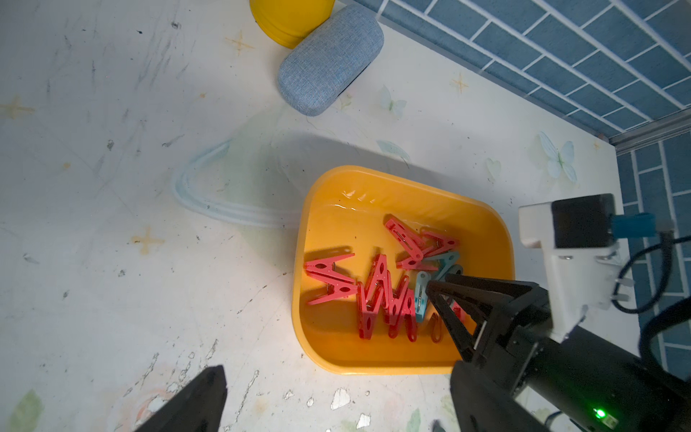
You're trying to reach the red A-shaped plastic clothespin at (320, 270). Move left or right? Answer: Left for the red A-shaped plastic clothespin at (320, 270).
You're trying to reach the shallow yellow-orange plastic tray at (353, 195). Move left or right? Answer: Right for the shallow yellow-orange plastic tray at (353, 195).
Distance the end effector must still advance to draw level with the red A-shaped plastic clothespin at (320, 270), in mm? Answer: The red A-shaped plastic clothespin at (320, 270) is 142 mm ahead.
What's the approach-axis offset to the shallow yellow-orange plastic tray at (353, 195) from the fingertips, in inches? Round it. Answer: Something like 8 in.
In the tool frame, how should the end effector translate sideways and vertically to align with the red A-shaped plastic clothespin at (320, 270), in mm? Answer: The sideways and vertical offset from the gripper's axis to the red A-shaped plastic clothespin at (320, 270) is 19 mm left and 60 mm down.
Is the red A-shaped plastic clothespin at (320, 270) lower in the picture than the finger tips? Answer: No.
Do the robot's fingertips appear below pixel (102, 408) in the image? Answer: No.
